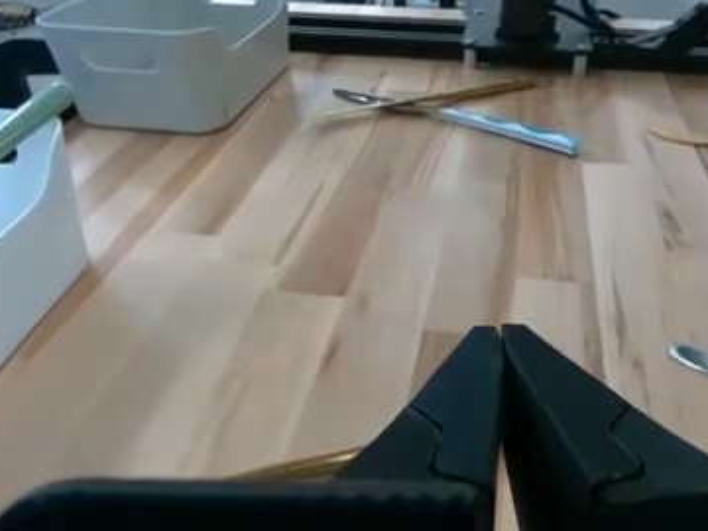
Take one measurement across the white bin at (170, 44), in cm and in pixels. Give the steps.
Real span ~ 18.8 cm
Edge pixels: (52, 51), (286, 51)
Span in the image = 286 - 52 = 234 px
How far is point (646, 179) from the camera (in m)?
0.447
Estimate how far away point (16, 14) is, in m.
3.310
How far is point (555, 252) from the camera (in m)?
0.373
